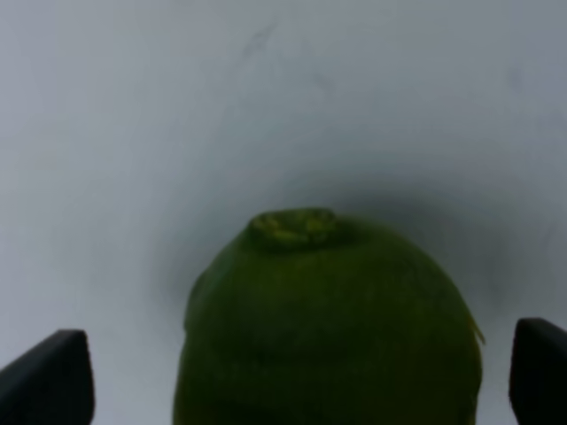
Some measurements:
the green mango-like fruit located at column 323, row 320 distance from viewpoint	0.094 m
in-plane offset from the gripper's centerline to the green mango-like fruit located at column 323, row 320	Right: 0.003 m, up: 0.021 m
